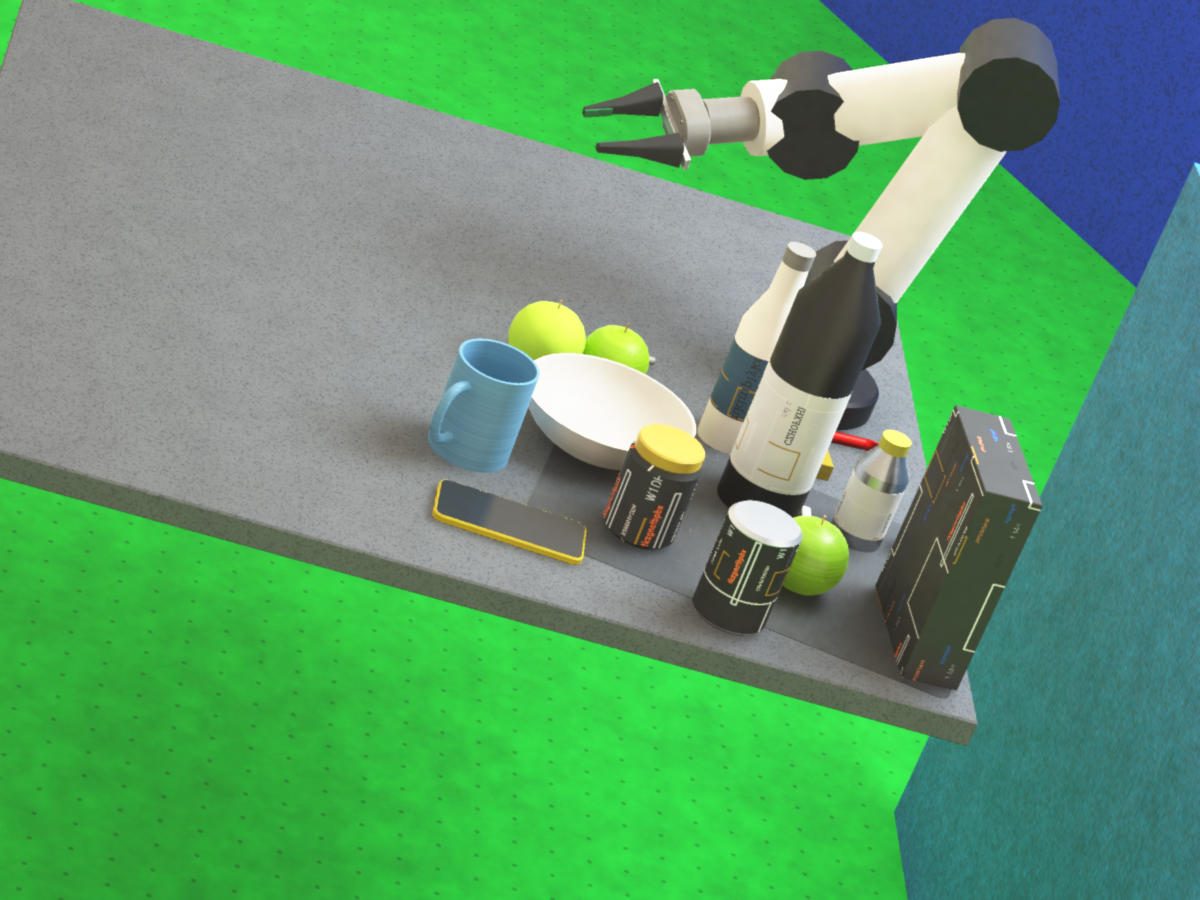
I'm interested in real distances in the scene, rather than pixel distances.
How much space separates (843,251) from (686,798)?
1.032 meters

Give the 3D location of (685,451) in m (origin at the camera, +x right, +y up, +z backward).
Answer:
(0.082, -0.001, -3.437)

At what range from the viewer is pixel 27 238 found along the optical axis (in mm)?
3588

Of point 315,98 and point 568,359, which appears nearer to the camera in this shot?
point 568,359

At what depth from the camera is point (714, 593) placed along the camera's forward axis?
3.369 m

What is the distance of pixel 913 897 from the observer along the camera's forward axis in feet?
14.833

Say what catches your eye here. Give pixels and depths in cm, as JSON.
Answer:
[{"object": "box", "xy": [957, 547], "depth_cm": 335.6}, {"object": "mug", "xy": [483, 405], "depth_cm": 345.1}]

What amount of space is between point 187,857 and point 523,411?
0.910 metres

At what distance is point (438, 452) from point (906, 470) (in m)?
0.474

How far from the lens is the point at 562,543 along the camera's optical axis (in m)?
3.407

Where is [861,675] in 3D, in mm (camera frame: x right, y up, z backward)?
(248, -214, -3401)

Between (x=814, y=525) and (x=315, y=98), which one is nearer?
(x=814, y=525)

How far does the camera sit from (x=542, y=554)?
3390 mm

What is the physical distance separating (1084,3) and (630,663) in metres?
2.278

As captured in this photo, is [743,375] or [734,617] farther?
[743,375]

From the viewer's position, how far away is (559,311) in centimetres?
367.6

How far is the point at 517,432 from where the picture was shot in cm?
349.6

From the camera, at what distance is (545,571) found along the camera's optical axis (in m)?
3.370
